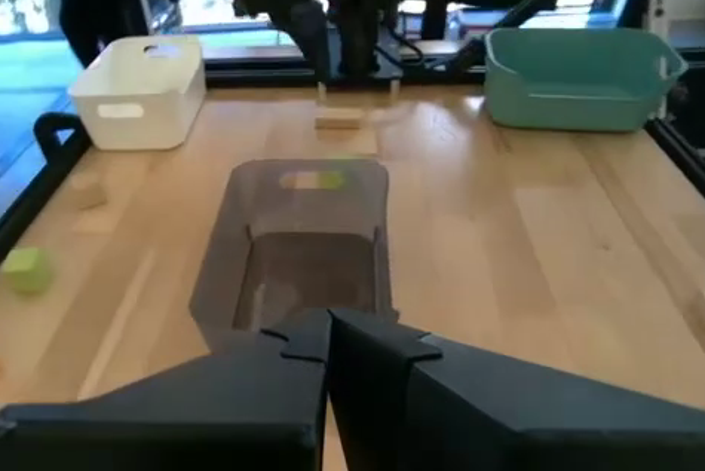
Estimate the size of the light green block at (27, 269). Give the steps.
Physical span ~ 4.2 cm
Endpoints: (27, 248), (27, 293)
Apparent span = 293 - 248 = 45 px
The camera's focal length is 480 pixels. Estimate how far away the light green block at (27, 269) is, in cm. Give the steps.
Depth = focal length * physical span / apparent span = 480 * 4.2 / 45 = 44.8 cm
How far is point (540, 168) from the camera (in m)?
0.546
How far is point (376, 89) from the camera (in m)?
0.717
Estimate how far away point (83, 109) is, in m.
0.596
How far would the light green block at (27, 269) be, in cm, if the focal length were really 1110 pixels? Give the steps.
Depth = focal length * physical span / apparent span = 1110 * 4.2 / 45 = 103.6 cm
